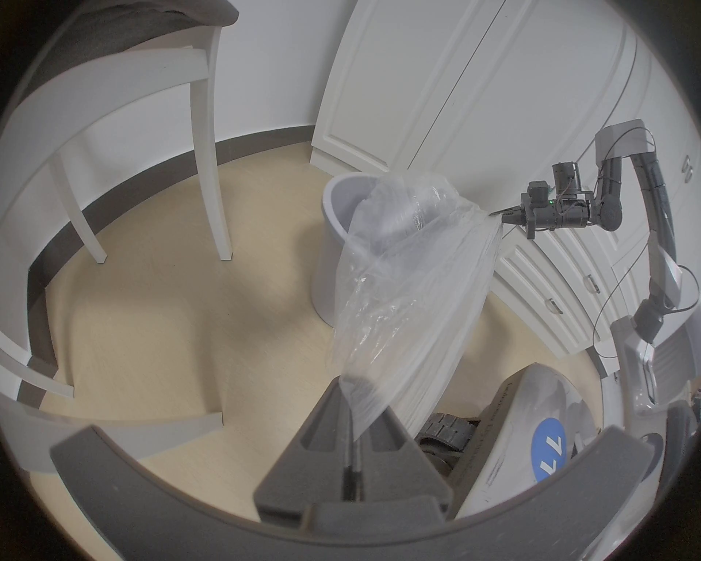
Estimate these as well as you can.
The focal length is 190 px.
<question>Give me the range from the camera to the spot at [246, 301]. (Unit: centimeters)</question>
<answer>35.8 cm.</answer>
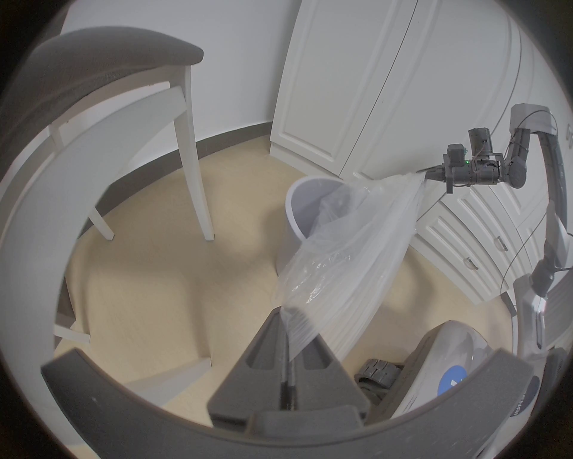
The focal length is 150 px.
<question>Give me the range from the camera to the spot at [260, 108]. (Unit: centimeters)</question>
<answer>77.2 cm.</answer>
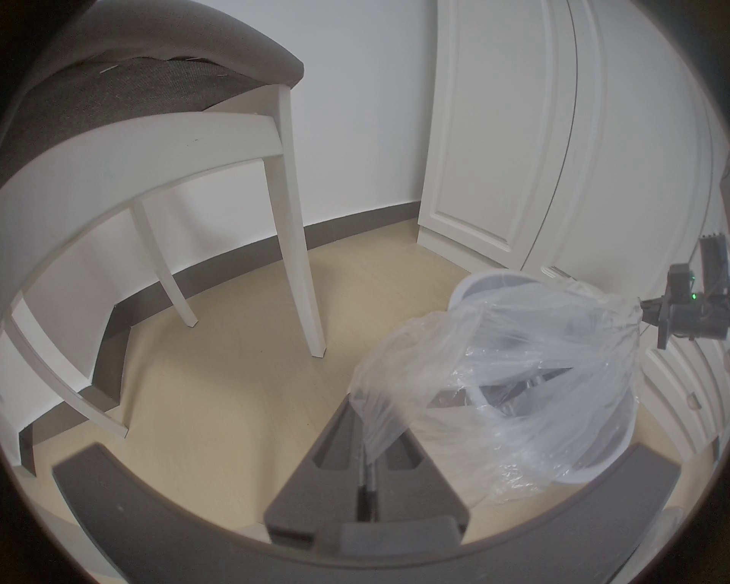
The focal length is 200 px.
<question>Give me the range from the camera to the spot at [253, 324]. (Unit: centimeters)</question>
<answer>44.6 cm.</answer>
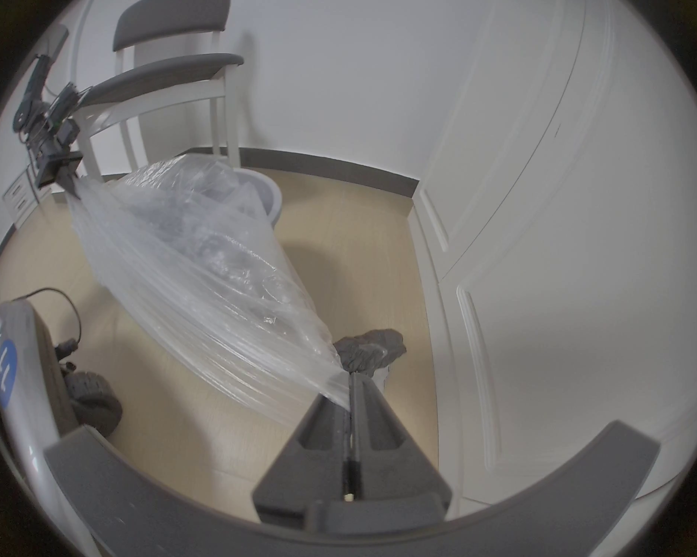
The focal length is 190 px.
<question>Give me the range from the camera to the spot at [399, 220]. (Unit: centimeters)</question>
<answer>71.4 cm.</answer>
